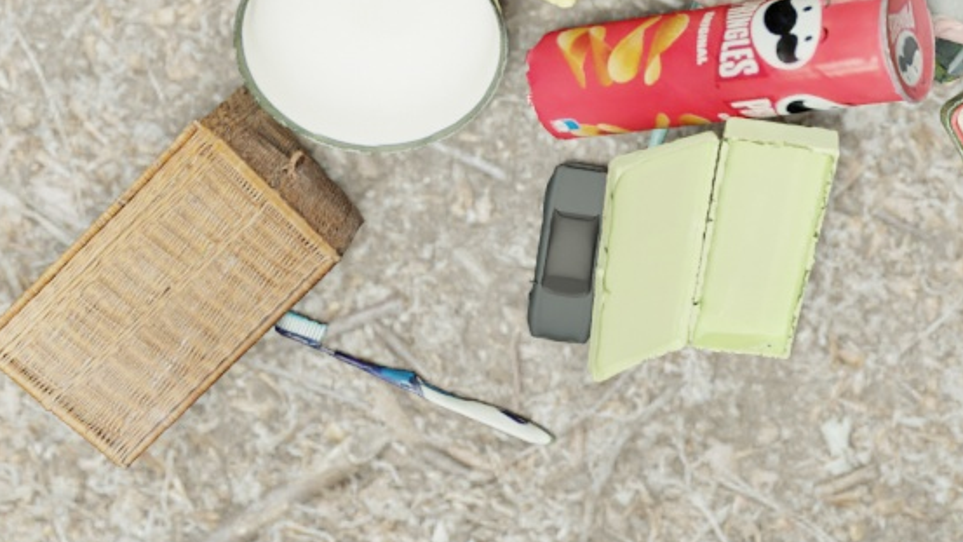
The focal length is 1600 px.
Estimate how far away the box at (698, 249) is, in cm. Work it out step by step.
Edges: (736, 118), (737, 354)
Real size across the view ≈ 13.8 cm
Size in the image = √((737 - 736)² + (354 - 118)²) = 236 px
Distance = focal length × real size / size in the image = 1600 × 13.8 / 236 = 93.6 cm
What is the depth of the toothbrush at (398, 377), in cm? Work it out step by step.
Edges: (280, 319), (551, 442)
Real size across the view ≈ 18.6 cm
Size in the image = √((551 - 280)² + (442 - 319)²) = 298 px
Distance = focal length × real size / size in the image = 1600 × 18.6 / 298 = 99.9 cm
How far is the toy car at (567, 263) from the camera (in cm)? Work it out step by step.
Edges: (576, 160), (556, 341)
Real size across the view ≈ 11.2 cm
Size in the image = √((576 - 556)² + (341 - 160)²) = 182 px
Distance = focal length × real size / size in the image = 1600 × 11.2 / 182 = 98.5 cm
